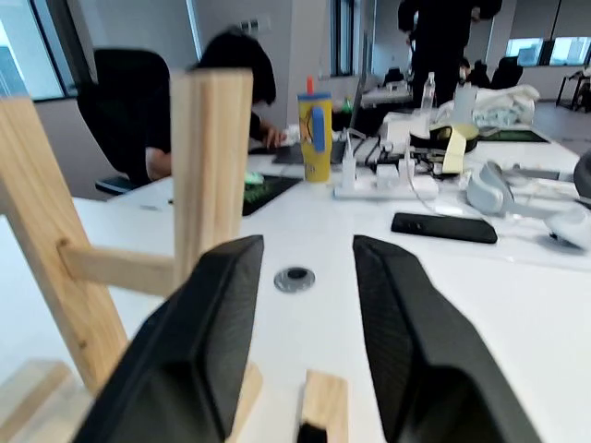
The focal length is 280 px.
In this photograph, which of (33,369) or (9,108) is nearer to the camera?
(9,108)

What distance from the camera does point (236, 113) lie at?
122 mm

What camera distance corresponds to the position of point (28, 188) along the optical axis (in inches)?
6.94

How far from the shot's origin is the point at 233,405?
0.073m

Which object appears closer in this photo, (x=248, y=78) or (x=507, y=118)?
(x=248, y=78)

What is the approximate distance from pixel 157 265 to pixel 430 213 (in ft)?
1.660

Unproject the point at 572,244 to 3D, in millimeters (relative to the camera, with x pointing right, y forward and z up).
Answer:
(394, 403, -15)

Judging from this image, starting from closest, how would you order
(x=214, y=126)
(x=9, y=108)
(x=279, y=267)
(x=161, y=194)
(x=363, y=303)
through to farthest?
(x=363, y=303) → (x=214, y=126) → (x=9, y=108) → (x=279, y=267) → (x=161, y=194)

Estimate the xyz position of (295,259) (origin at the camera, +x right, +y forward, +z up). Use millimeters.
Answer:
(-7, 427, -40)

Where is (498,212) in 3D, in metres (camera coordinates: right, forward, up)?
(0.357, 0.510, 0.038)

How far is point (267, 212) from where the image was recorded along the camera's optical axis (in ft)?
1.964

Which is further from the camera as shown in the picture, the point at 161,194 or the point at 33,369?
the point at 161,194

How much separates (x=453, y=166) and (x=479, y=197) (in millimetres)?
268

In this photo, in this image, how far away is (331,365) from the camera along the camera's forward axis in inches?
10.42

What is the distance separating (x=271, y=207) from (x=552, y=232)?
50.4 cm

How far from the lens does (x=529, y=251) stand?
1.355 feet

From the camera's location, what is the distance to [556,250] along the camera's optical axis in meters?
0.411

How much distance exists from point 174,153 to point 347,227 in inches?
16.42

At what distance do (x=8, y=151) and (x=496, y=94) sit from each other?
1652mm

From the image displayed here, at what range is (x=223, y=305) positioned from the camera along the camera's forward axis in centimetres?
6.4

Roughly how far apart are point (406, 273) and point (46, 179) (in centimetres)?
23.2

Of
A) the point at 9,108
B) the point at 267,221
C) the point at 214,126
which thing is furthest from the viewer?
the point at 267,221

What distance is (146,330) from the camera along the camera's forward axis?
6.0 centimetres
